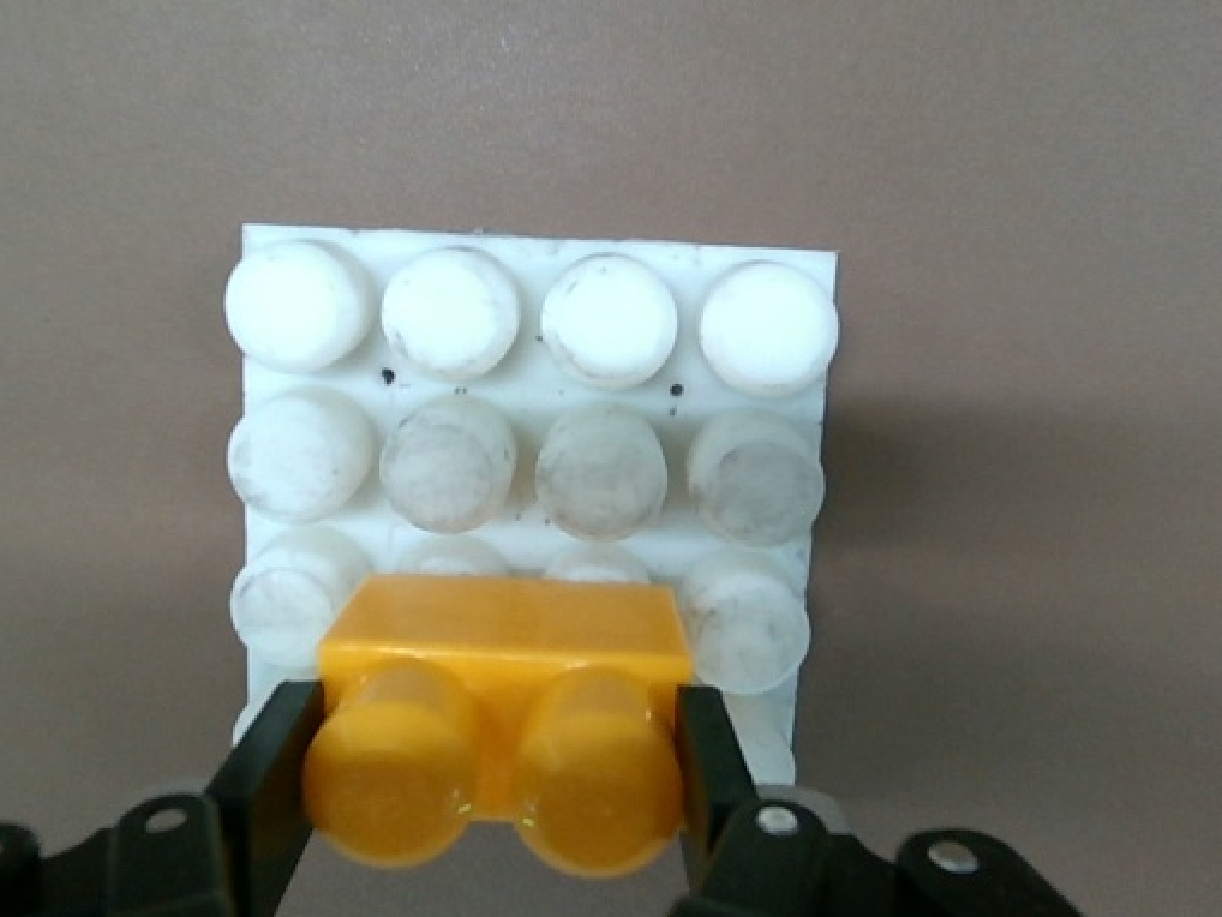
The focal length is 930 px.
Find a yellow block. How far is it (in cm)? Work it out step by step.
Position in the image: (514, 702)
Edges: (327, 716), (670, 732)
Span in pixels = sqrt((670 - 327)^2 + (732 - 716)^2) = 343 px
Physical span ≈ 5.2 cm
Depth = focal length * physical span / span in pixels = 930 * 5.2 / 343 = 14.1 cm
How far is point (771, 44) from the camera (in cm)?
19.2
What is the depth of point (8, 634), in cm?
22.1
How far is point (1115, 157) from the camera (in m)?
0.194
